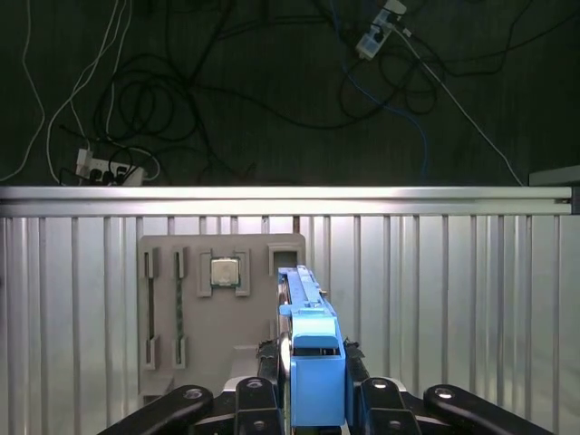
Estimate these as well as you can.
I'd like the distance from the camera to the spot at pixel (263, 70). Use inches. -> I'd say 50.1 in.
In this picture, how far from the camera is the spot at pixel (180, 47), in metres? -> It's 1.252 m away.
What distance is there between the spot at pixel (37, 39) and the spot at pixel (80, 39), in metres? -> It's about 0.145 m.
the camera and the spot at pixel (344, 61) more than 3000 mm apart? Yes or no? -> No.
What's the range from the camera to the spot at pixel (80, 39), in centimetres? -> About 123.9 cm from the camera.
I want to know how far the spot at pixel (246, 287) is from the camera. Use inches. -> Estimated at 17.3 in.
